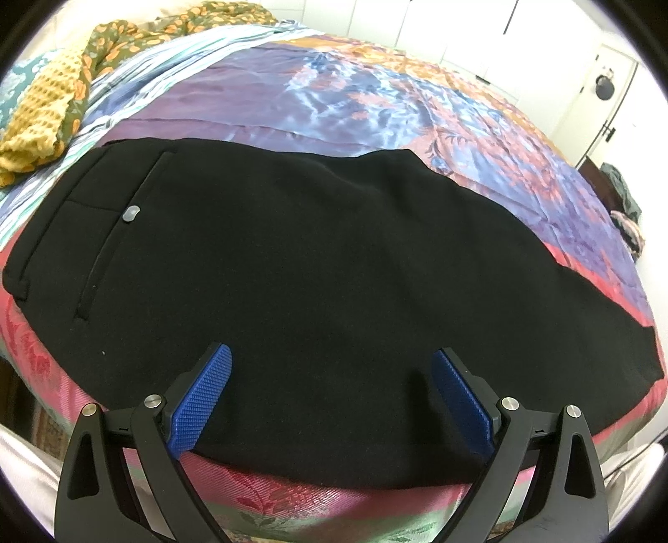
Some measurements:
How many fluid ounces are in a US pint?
16 US fluid ounces
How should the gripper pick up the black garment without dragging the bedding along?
Pinch only the black fabric, then lift gently.
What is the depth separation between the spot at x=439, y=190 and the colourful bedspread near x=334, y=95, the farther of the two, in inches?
About 5.4 inches
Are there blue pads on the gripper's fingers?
Yes, each finger has a blue pad at its tip.
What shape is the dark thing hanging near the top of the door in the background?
It looks roughly round.
